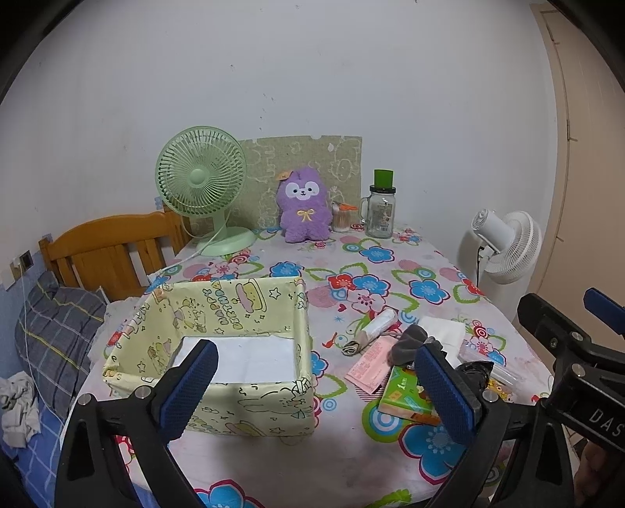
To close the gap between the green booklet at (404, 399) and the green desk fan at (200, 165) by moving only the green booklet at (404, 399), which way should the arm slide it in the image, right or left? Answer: left
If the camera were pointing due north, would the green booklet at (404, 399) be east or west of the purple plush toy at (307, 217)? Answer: east
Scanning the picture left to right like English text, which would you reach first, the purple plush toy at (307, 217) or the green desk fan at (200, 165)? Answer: the green desk fan
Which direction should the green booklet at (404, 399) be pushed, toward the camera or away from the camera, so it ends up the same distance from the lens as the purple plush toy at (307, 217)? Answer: away from the camera
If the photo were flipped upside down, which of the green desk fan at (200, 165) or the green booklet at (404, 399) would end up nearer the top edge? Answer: the green booklet
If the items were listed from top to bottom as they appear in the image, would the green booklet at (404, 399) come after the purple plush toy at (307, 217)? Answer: yes
